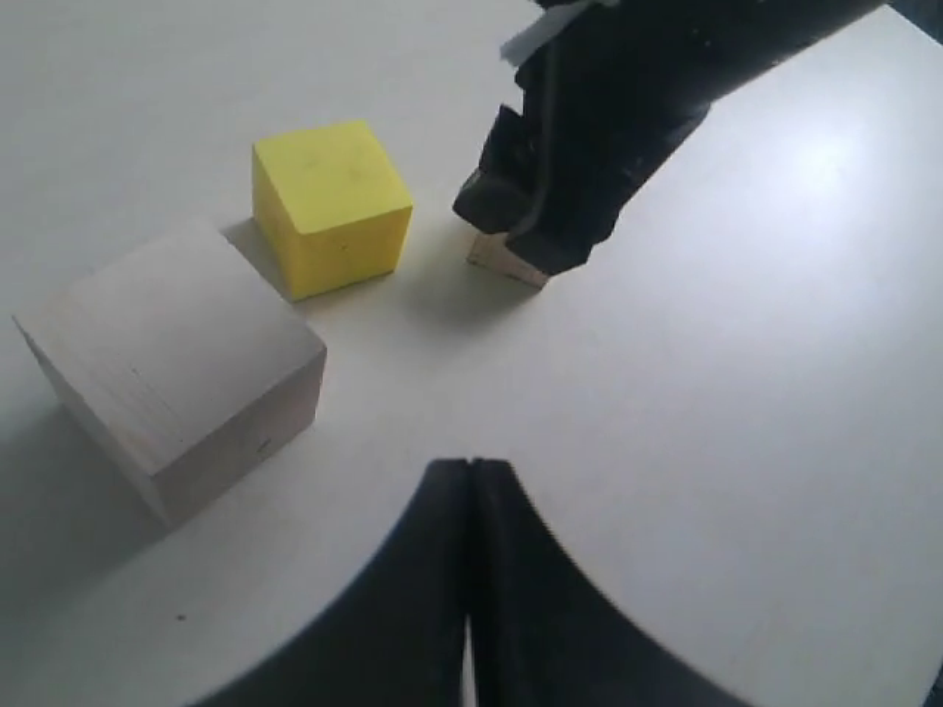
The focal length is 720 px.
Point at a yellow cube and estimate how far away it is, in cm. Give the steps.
Position in the image: (329, 202)
Edges: (309, 130), (355, 281)
Size in pixels = √((355 - 309)² + (281 - 130)²) = 158 px
Actual size ≈ 8.0 cm
Depth = focal length · actual size / size in pixels = 720 · 8.0 / 158 = 36.5 cm
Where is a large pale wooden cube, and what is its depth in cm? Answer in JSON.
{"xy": [179, 363], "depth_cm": 26.7}
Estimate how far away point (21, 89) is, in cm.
40.8
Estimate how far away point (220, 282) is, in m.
0.287
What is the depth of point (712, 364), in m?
0.429
